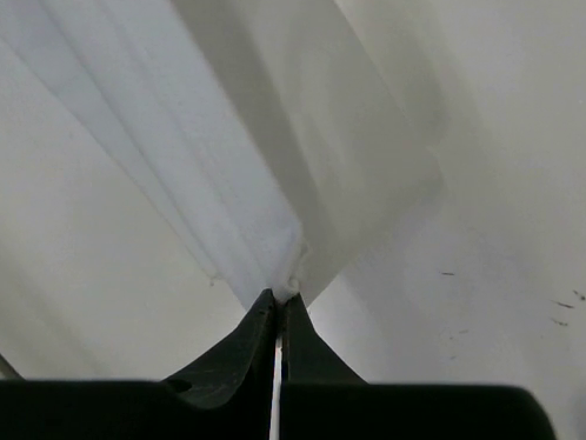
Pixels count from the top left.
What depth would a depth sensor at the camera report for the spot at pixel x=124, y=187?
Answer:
30.3 centimetres.
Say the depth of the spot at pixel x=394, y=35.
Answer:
25.4 centimetres.
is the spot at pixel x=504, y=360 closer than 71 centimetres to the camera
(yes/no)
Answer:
Yes.
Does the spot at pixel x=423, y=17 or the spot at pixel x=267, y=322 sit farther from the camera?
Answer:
The spot at pixel x=423, y=17.
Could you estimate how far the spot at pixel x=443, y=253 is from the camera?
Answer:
29.5 centimetres.
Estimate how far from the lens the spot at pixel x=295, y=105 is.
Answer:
23.6 centimetres.
